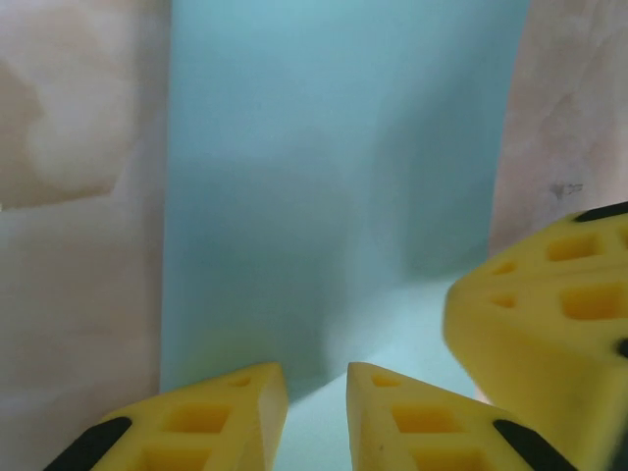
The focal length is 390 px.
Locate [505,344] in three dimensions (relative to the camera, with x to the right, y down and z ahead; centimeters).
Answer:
(3.8, 2.0, 7.3)

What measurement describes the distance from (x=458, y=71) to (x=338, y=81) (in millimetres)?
36

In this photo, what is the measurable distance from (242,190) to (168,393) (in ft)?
0.14

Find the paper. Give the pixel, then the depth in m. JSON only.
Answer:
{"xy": [334, 177], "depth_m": 0.087}

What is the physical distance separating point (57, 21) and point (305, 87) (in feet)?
0.14

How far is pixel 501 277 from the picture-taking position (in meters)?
0.08

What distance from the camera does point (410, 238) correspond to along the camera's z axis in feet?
0.33

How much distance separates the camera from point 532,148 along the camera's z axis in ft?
0.39

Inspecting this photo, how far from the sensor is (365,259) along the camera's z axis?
96 millimetres

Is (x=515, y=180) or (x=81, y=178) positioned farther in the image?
(x=515, y=180)

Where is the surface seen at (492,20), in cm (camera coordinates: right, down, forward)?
(4.8, -5.7, 10.0)

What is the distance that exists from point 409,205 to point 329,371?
47 millimetres

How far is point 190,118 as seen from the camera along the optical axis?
71 millimetres

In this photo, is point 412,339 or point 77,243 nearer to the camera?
point 77,243

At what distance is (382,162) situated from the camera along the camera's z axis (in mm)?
93

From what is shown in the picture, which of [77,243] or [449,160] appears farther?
[449,160]

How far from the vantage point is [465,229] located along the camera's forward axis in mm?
111

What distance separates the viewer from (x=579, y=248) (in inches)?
3.22
